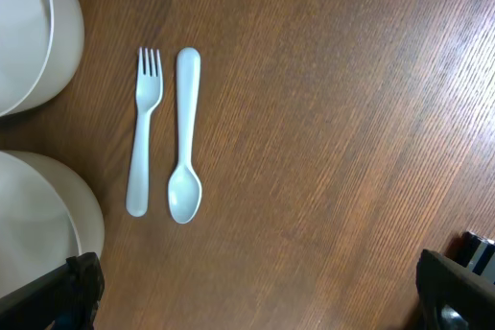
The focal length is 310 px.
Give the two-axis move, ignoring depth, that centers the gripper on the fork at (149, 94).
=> Adjust 10 cm to the left and 0 cm up.
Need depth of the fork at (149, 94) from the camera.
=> It's roughly 29 cm from the lens.
